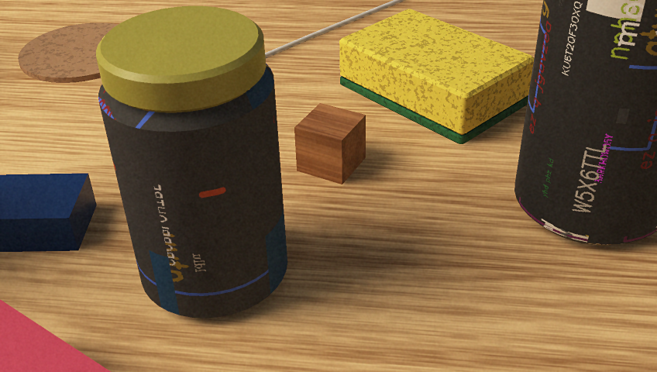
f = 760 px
Query: I'm trying to figure out if the jar at pixel (196, 156) or the block at pixel (330, 142) is closer to the camera. Which?
A) the block
B) the jar
Result: B) the jar
Query: The coaster at pixel (64, 53) is how far from the camera?
A) 0.256m
B) 1.134m
C) 0.539m
Result: C) 0.539m
Query: How far into the scene is the sponge at pixel (436, 74), counting from the camera?
A) 0.442m
B) 0.106m
C) 0.052m
D) 0.216m
Result: A) 0.442m
Query: What distance separates the point at (232, 240) from the camera?
A) 0.171m
B) 0.551m
C) 0.307m
Result: C) 0.307m
